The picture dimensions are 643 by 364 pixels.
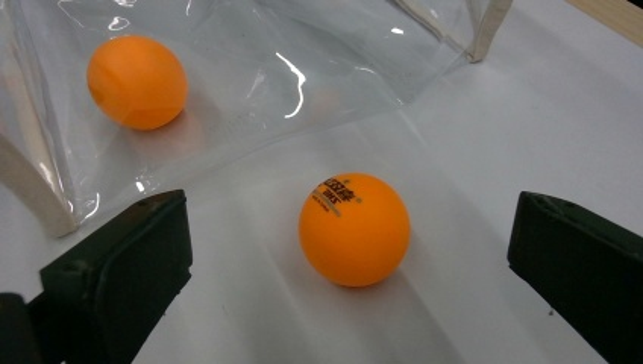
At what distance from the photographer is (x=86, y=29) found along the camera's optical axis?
0.644ft

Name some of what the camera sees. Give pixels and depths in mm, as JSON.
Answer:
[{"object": "orange ball", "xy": [353, 230], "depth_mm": 102}, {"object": "bag", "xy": [250, 69], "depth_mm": 186}]

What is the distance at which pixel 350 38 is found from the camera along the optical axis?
0.673 ft

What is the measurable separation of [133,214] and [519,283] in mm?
139

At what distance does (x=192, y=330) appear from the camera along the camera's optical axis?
117 millimetres

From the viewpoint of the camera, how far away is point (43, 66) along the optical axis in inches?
6.98

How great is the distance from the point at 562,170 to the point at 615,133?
46mm

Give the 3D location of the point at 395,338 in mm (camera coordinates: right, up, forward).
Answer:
(27, -57, 119)

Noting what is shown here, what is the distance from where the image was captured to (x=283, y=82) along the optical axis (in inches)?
7.16

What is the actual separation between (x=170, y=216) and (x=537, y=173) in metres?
0.17

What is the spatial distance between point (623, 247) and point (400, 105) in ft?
0.42

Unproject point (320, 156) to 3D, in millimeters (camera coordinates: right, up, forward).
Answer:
(0, 12, 159)

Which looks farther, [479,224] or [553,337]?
[479,224]

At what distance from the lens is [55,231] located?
0.13 meters

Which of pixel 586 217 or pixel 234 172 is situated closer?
pixel 586 217

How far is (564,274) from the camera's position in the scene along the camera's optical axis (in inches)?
2.94

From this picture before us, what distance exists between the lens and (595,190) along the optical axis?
0.514 feet

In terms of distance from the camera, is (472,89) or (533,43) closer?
(472,89)
